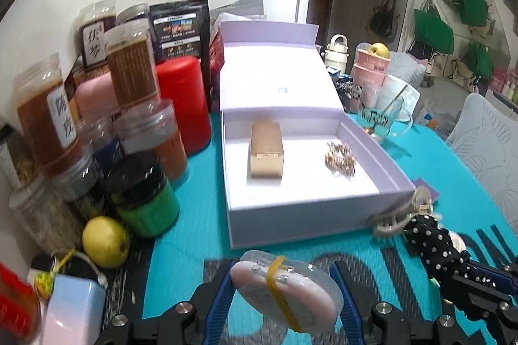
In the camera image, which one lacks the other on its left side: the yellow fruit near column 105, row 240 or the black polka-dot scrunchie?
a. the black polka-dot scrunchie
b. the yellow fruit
b
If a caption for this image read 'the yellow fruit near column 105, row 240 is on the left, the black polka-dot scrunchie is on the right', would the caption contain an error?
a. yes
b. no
b
